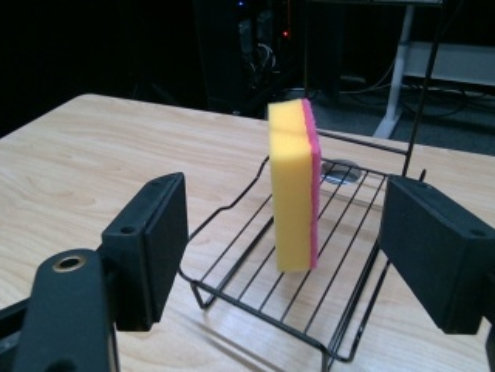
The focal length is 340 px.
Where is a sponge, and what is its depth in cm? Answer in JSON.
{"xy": [294, 185], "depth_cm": 20.1}
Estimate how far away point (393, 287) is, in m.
0.277
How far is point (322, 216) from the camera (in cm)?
34.9
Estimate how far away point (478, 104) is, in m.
1.752
